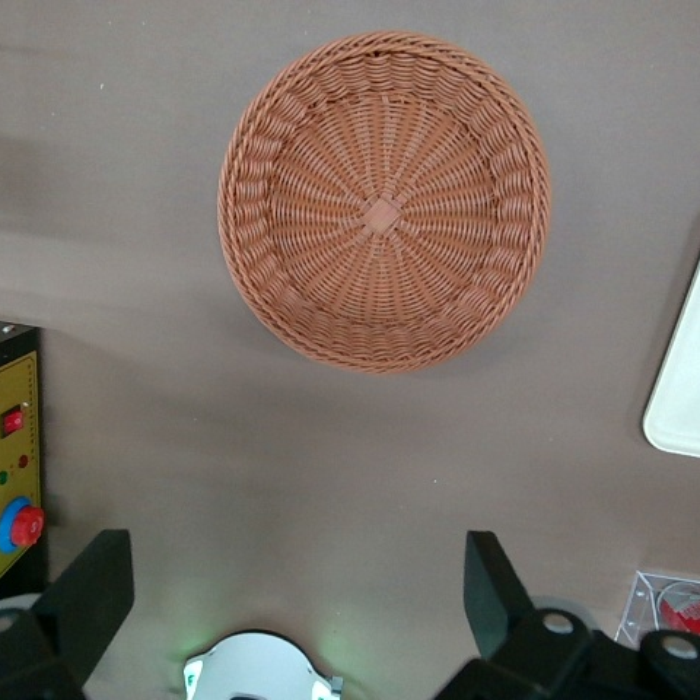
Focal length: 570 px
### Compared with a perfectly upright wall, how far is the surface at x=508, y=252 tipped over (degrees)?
33

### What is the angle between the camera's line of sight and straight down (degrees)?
16

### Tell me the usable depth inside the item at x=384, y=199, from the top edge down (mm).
45

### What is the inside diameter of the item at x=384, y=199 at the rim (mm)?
267

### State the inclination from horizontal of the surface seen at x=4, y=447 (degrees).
89

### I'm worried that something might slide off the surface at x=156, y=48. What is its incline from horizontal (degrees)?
0

